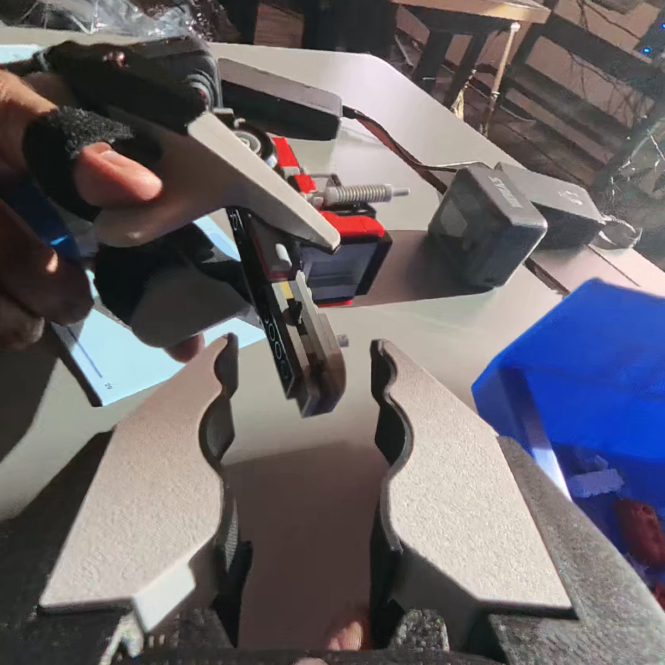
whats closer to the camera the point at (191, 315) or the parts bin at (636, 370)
the point at (191, 315)
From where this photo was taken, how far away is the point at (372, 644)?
6.3 in
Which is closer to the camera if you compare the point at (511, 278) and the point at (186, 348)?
the point at (186, 348)
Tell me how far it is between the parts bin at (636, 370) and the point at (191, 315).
8.6 in
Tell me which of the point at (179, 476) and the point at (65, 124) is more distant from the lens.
the point at (65, 124)
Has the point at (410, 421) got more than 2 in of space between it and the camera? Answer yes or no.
yes
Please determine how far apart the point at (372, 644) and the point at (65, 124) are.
8.3 in
